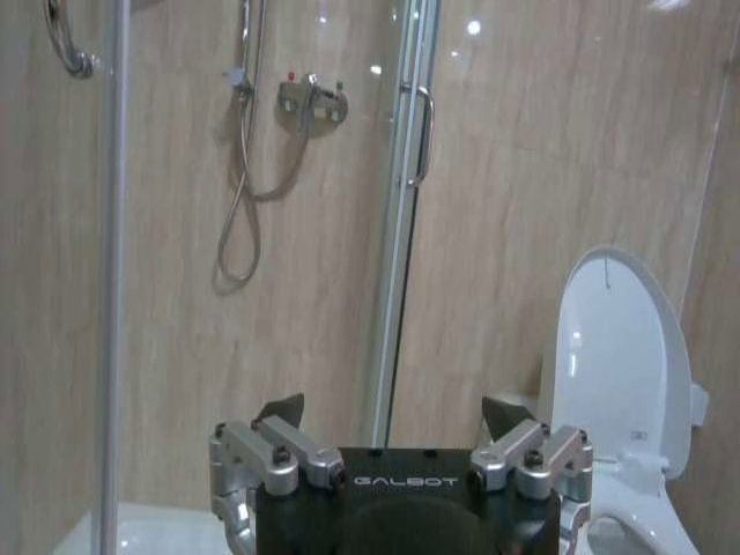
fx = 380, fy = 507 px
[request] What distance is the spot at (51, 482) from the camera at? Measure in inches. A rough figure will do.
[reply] Approx. 39 inches.
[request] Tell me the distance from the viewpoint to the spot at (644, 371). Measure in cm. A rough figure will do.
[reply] Approx. 106 centimeters.
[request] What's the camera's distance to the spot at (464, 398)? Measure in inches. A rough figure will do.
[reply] Approx. 51 inches.
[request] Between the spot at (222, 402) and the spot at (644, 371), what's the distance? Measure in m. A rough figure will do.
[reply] Approx. 1.24 meters.
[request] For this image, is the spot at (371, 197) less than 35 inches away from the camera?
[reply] Nope.
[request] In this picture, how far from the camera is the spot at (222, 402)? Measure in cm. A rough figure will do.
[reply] Approx. 118 centimeters.
